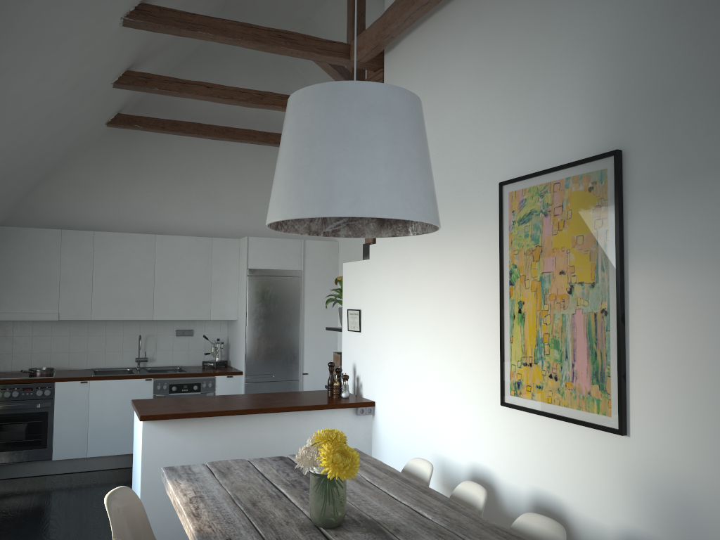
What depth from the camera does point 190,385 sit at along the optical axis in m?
6.41

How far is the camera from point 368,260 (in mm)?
4890

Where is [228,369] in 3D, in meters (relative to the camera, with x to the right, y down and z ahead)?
(-1.44, 1.09, 6.83)

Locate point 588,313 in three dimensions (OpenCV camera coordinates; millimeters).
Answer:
(999, 189, 2731)

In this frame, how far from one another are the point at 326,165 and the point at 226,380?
4798 millimetres

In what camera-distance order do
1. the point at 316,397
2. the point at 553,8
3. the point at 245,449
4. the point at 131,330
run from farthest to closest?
1. the point at 131,330
2. the point at 316,397
3. the point at 245,449
4. the point at 553,8

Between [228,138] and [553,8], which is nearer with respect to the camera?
[553,8]

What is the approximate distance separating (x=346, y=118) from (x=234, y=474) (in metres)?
1.92

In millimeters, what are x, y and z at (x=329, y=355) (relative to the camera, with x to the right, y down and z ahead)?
(-346, 967, 7055)

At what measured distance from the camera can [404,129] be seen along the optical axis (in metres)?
2.29

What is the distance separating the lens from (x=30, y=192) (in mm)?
6197

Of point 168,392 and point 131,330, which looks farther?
point 131,330

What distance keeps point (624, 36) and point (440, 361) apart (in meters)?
2.09

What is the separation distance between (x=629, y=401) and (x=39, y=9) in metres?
3.18

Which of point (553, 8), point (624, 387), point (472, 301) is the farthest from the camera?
point (472, 301)

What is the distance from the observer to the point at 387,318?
457 cm

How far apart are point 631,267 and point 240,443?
2893mm

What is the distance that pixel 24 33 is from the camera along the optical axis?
9.94 ft

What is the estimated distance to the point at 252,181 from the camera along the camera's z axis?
7.55 m

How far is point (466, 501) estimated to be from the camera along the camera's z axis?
2.97 metres

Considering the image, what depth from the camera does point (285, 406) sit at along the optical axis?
4.45m

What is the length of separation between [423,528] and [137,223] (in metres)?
5.54

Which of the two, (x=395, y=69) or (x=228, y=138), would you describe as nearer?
(x=395, y=69)
